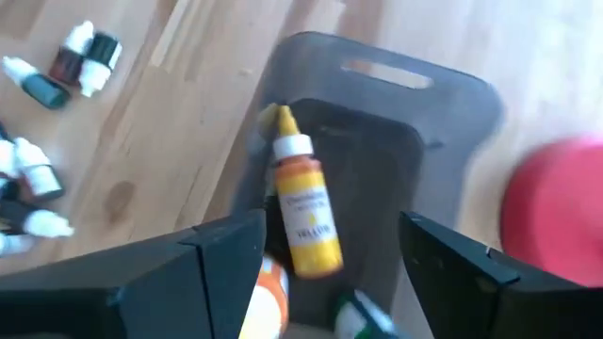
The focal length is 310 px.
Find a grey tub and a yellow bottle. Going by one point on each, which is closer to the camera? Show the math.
Grey tub: at (452, 113), depth ≈ 26.2 cm
Yellow bottle: at (306, 217), depth ≈ 20.4 cm
Depths: 20.4 < 26.2
Answer: yellow bottle
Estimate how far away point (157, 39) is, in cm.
24.6
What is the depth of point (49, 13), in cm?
24.1
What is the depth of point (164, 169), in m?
0.236
